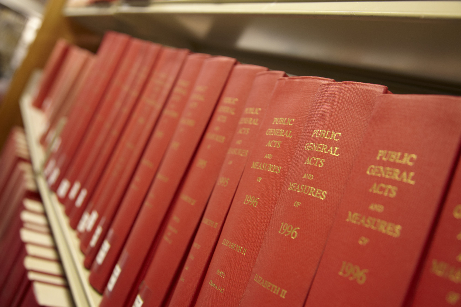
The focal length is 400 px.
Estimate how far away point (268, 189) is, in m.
0.287
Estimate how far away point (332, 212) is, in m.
0.253
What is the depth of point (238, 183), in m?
0.309
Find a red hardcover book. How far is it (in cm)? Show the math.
Location: (144, 173)
Opposite edges: (95, 287), (198, 53)
Apparent size = √((198 − 95)² + (287 − 53)²) = 256 px
Physical size ≈ 25.5 cm
Distance from the camera = focal length × physical size / apparent size = 400 × 25.5 / 256 = 39.8 cm
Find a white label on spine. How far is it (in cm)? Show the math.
Location: (114, 277)
Opposite edges: (108, 291), (118, 264)
Apparent size = √((118 − 108)² + (291 − 264)²) = 29 px
Physical size ≈ 2.7 cm
Distance from the camera = focal length × physical size / apparent size = 400 × 2.7 / 29 = 37.2 cm
